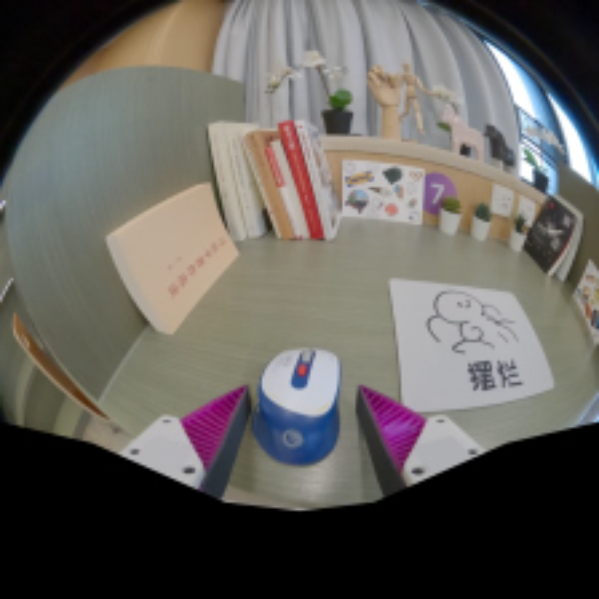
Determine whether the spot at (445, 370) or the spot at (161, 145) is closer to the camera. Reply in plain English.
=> Between the spot at (445, 370) and the spot at (161, 145), the one more in the foreground is the spot at (445, 370).
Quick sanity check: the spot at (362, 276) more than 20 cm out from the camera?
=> Yes.
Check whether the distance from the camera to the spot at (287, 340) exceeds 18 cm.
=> Yes.
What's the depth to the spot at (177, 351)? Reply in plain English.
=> In camera coordinates, the spot at (177, 351) has a depth of 24.8 cm.
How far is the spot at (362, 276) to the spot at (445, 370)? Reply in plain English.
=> The actual distance between the spot at (362, 276) and the spot at (445, 370) is close to 18.8 cm.
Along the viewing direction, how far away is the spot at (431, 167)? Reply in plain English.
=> From the lens, the spot at (431, 167) is about 44.3 cm away.
